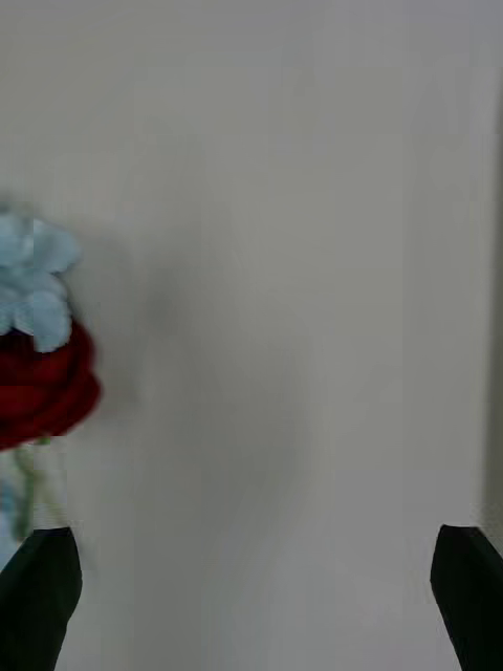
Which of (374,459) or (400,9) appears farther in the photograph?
(374,459)

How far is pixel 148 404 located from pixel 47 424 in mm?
63

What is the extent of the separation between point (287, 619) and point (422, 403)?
192 millimetres

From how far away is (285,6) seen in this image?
0.670 ft

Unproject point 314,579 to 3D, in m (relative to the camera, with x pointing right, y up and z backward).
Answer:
(0.048, -0.169, -0.285)

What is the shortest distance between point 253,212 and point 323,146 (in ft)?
0.165

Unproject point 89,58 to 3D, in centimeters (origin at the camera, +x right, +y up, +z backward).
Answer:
(-8.8, 15.7, -22.9)

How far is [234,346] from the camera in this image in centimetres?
25.4

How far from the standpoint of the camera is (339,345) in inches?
9.49

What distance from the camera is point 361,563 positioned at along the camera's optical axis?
0.275 meters

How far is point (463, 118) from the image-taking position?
7.92 inches

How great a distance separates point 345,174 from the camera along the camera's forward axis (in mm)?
218

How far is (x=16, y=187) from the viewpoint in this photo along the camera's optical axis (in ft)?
0.842

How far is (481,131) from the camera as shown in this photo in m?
0.201

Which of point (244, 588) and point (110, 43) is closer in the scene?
point (110, 43)

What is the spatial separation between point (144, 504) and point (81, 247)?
0.607 feet

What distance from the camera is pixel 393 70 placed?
202 mm

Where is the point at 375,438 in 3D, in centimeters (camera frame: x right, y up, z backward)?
(7.9, -6.2, -25.1)

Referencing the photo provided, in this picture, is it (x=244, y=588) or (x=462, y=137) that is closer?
(x=462, y=137)

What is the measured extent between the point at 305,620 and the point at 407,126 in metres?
0.327

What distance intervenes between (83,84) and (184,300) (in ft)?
0.445
